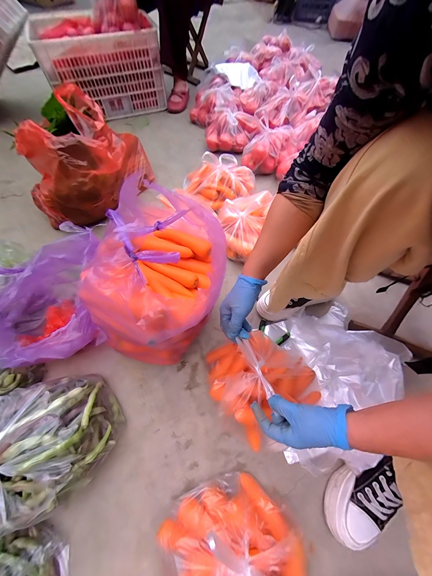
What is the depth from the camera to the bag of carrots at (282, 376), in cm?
45.8
